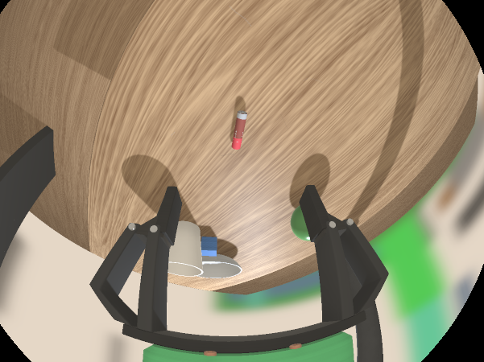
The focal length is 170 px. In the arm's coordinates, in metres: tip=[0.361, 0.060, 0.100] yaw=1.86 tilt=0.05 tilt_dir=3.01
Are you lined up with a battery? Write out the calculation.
Battery: at (239, 130)
Going straight down, the gripper lands at: (235, 138)
Offset right in the image ≈ 0.004 m
Offset up in the image ≈ 0.011 m
Image right, in the arm's axes = (cos(yaw), sin(yaw)) = (cos(1.86), sin(1.86)) = (-0.285, 0.958)
Image up, in the arm's axes = (-sin(yaw), cos(yaw)) = (-0.958, -0.285)
Move = offset right * image right + offset up * image up = 0.004 * (-0.285, 0.958) + 0.011 * (-0.958, -0.285) = (-0.012, 0.001) m
New position = tip + move = (0.361, 0.060) + (-0.012, 0.001) = (0.349, 0.061) m
Distance to move = sqrt((-0.012)^2 + 0.001^2) = 0.012 m
Lined up (within 0.02 m)? 0.012 < 0.02, so yes
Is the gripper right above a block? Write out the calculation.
Block: at (209, 246)
Going straight down, the gripper lands at: (235, 138)
Offset right in the image ≈ -0.048 m
Offset up in the image ≈ -0.229 m
Image right, in the arm's axes = (cos(yaw), sin(yaw)) = (cos(1.86), sin(1.86)) = (-0.285, 0.958)
Image up, in the arm's axes = (-sin(yaw), cos(yaw)) = (-0.958, -0.285)
Move = offset right * image right + offset up * image up = -0.048 * (-0.285, 0.958) + (-0.229) * (-0.958, -0.285) = (0.233, 0.019) m
New position = tip + move = (0.361, 0.060) + (0.233, 0.019) = (0.594, 0.079) m
Distance to move = sqrt(0.233^2 + 0.019^2) = 0.234 m
Lined up (within 0.02 m)? 0.234 >= 0.02, so no
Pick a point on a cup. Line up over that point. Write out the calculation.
Cup: at (186, 251)
Going straight down, the gripper lands at: (235, 138)
Offset right in the image ≈ -0.077 m
Offset up in the image ≈ -0.166 m
Image right, in the arm's axes = (cos(yaw), sin(yaw)) = (cos(1.86), sin(1.86)) = (-0.285, 0.958)
Image up, in the arm's axes = (-sin(yaw), cos(yaw)) = (-0.958, -0.285)
Move = offset right * image right + offset up * image up = -0.077 * (-0.285, 0.958) + (-0.166) * (-0.958, -0.285) = (0.181, -0.026) m
New position = tip + move = (0.361, 0.060) + (0.181, -0.026) = (0.542, 0.034) m
Distance to move = sqrt(0.181^2 + (-0.026)^2) = 0.183 m
Lined up to begin with (within 0.02 m)? 0.183 >= 0.02, so no
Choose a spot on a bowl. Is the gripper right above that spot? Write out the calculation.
Bowl: at (219, 267)
Going straight down, the gripper lands at: (235, 138)
Offset right in the image ≈ -0.037 m
Offset up in the image ≈ -0.403 m
Image right, in the arm's axes = (cos(yaw), sin(yaw)) = (cos(1.86), sin(1.86)) = (-0.285, 0.958)
Image up, in the arm's axes = (-sin(yaw), cos(yaw)) = (-0.958, -0.285)
Move = offset right * image right + offset up * image up = -0.037 * (-0.285, 0.958) + (-0.403) * (-0.958, -0.285) = (0.397, 0.079) m
New position = tip + move = (0.361, 0.060) + (0.397, 0.079) = (0.758, 0.139) m
Distance to move = sqrt(0.397^2 + 0.079^2) = 0.405 m
Lined up (within 0.02 m)? 0.405 >= 0.02, so no
